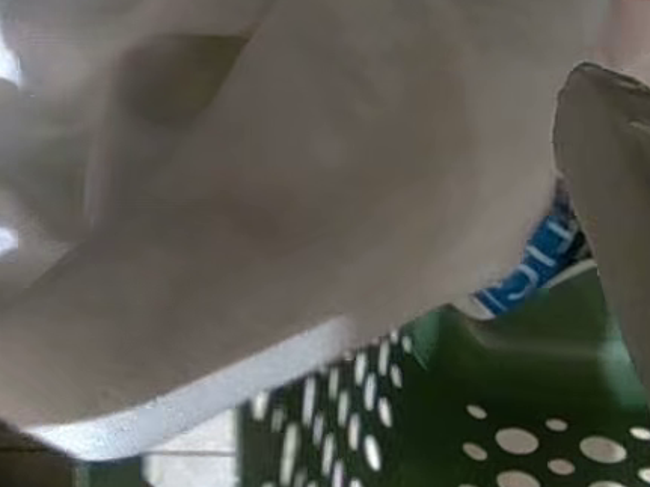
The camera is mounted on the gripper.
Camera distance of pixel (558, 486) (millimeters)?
481 millimeters
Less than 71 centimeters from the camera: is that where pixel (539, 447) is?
yes
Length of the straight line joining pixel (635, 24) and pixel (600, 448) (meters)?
0.224 meters
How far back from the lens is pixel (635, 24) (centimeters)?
36.3 centimeters
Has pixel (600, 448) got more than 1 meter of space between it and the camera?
no
